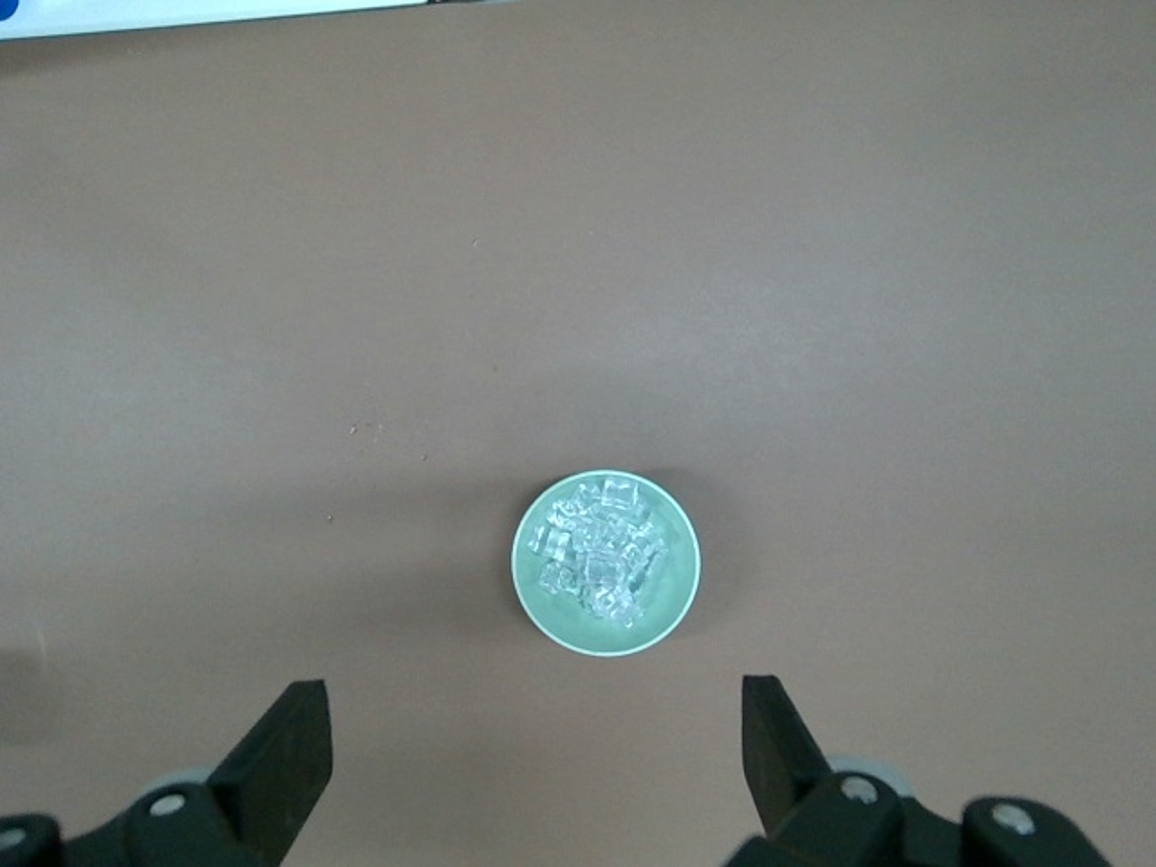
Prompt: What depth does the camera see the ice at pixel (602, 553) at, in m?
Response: 0.524 m

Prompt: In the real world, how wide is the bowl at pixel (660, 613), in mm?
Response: 136 mm

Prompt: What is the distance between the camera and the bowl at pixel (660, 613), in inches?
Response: 20.2 in

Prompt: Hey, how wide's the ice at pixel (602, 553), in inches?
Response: 3.7 in

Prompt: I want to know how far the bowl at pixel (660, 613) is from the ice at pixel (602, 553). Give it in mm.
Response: 61 mm

